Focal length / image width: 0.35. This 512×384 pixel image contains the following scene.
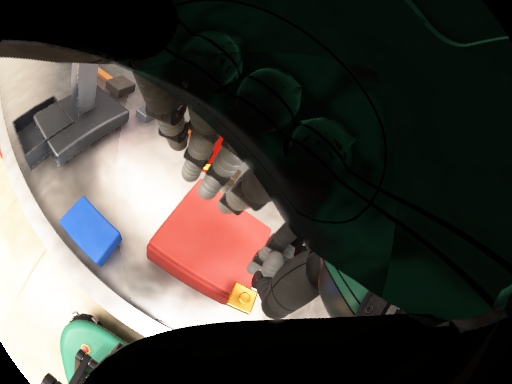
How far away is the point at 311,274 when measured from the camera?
0.279 feet

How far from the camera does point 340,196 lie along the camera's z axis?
4.0cm

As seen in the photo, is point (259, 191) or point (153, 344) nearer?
point (153, 344)

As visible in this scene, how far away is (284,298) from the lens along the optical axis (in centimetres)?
9.1

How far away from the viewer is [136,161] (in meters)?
0.297

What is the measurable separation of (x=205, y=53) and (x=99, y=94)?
480 millimetres

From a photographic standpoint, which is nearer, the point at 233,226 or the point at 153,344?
the point at 153,344

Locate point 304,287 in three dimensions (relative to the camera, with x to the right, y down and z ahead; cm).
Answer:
(2.6, 5.2, 8.5)

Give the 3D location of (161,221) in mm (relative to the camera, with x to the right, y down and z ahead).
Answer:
(-161, 50, 273)

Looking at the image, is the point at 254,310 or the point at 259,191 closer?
the point at 259,191

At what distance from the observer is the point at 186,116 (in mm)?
449

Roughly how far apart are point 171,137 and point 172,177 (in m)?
0.278

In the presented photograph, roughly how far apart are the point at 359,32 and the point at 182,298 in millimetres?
310

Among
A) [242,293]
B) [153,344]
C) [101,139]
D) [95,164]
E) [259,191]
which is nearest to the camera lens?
[153,344]

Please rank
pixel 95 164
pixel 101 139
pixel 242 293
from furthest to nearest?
1. pixel 101 139
2. pixel 95 164
3. pixel 242 293

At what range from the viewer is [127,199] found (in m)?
0.253

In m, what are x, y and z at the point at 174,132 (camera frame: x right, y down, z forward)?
(-0.039, -0.028, 0.076)

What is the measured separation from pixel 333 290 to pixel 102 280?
0.938 ft

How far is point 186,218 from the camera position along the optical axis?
22.5 centimetres

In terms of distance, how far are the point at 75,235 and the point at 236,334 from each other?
0.276 meters

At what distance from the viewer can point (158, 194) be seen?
29.4 cm

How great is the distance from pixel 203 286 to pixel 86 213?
7.81 inches

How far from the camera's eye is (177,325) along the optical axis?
0.195 m
